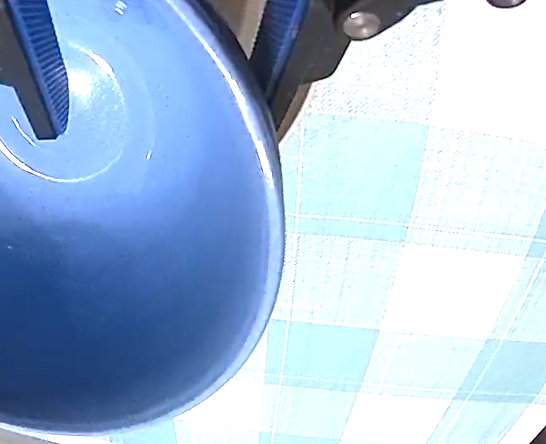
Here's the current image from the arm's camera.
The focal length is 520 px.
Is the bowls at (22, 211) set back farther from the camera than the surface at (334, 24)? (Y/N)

Y

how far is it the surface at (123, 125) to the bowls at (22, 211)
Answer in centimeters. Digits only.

5.6

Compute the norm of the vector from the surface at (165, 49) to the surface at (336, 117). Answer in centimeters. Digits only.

12.0

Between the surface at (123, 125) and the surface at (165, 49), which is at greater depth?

surface at (123, 125)

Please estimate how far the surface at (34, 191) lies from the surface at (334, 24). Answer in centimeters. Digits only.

13.9

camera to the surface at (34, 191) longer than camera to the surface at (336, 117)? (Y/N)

N

